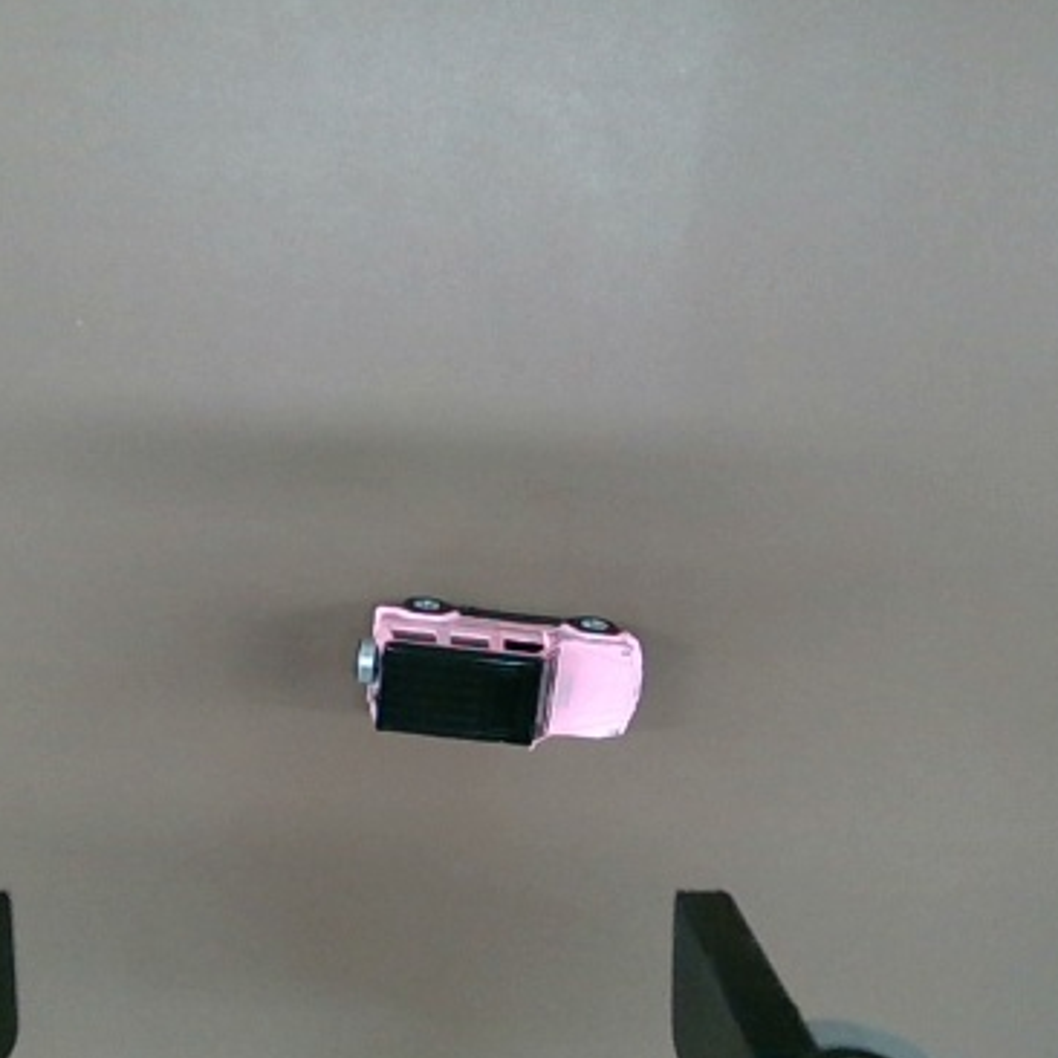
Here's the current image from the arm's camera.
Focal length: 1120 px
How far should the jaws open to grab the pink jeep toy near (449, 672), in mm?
55 mm.
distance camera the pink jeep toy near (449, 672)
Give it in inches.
19.1 in.
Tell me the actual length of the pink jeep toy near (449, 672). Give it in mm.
129 mm.
